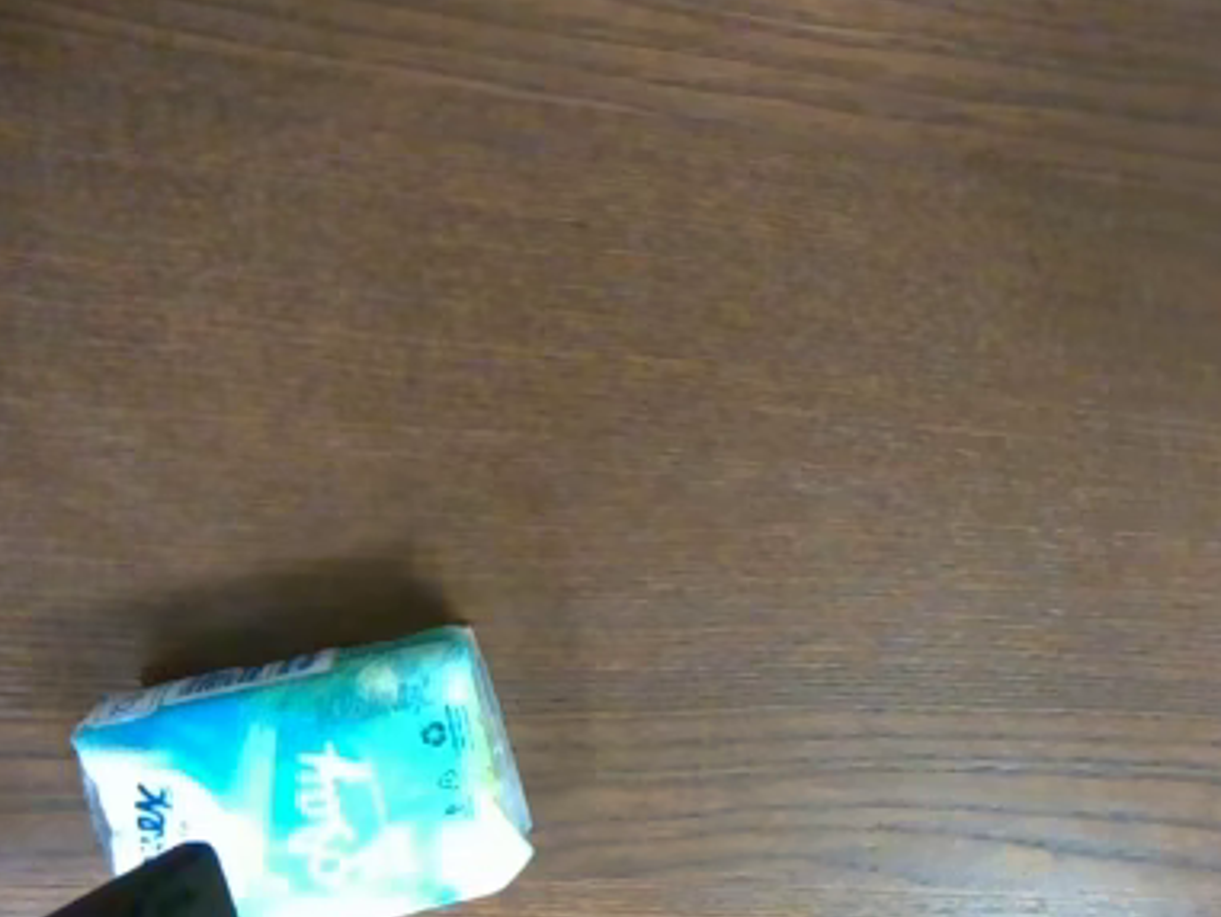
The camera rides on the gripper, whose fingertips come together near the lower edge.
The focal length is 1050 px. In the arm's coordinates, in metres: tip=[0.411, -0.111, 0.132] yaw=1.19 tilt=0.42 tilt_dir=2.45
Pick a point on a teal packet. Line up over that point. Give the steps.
Teal packet: pixel (318, 761)
Spot straight below the gripper: (663, 644)
Offset right in the picture ≈ -0.066 m
Offset up in the picture ≈ -0.017 m
Picture right, in the arm's axes = (cos(yaw), sin(yaw)) = (cos(1.19), sin(1.19)) = (0.372, 0.928)
Picture up, in the arm's axes = (-sin(yaw), cos(yaw)) = (-0.928, 0.372)
Move = offset right · picture right + offset up · picture up = -0.066 · (0.372, 0.928) + (-0.017) · (-0.928, 0.372) = (-0.009, -0.068) m
Goal = tip + move = (0.411, -0.111) + (-0.009, -0.068) = (0.402, -0.179) m
Length of the move = √((-0.009)² + (-0.068)²) = 0.069 m
Lined up before moving (within 0.02 m)? 0.069 ≥ 0.02, so no
